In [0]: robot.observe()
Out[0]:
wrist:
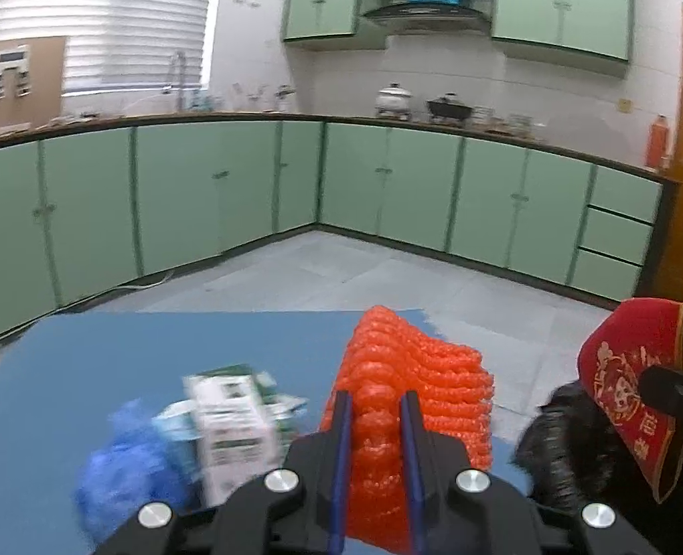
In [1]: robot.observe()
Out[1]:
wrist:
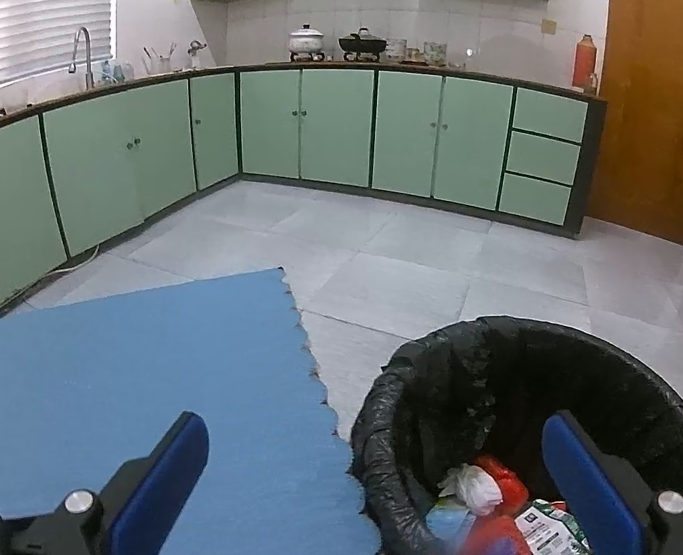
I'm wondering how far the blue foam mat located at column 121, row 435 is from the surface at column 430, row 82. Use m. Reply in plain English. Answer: approx 2.12 m
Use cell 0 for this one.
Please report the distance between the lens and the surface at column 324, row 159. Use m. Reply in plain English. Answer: The depth is 2.70 m.
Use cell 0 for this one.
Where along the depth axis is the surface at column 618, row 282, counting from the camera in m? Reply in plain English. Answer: It's roughly 1.84 m from the lens.
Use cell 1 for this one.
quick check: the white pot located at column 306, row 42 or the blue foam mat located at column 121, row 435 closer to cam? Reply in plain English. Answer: Pretty sure it's the blue foam mat.
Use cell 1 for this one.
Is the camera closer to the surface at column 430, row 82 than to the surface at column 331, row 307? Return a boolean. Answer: false
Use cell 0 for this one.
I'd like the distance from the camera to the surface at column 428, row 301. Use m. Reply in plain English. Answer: About 1.87 m.
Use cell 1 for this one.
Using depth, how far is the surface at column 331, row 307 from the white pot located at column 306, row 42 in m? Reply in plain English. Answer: It comes to 1.88 m.
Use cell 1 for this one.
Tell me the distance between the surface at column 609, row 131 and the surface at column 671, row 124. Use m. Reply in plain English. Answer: roughly 0.46 m
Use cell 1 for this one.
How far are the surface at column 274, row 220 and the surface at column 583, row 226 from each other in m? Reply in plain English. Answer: approx 1.80 m
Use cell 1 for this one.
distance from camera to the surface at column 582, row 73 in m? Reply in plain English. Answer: I'd say 1.79 m.
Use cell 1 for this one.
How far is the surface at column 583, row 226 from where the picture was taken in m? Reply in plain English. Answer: Looks like 2.16 m.
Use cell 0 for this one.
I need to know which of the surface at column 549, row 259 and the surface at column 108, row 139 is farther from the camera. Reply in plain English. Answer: The surface at column 549, row 259 is farther.
